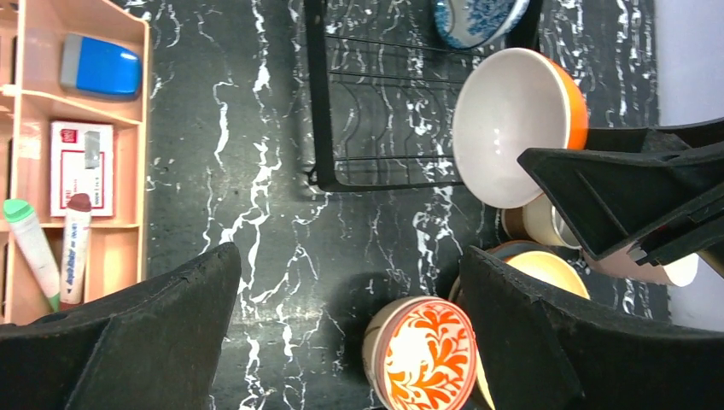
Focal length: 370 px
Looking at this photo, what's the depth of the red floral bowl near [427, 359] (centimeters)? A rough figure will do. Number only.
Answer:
39
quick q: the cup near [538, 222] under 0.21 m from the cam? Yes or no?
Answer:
no
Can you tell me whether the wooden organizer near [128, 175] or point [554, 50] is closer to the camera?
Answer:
wooden organizer near [128, 175]
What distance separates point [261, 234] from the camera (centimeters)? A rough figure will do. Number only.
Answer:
36
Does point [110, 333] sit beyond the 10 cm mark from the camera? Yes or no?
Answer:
no
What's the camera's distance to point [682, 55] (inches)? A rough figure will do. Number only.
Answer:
27
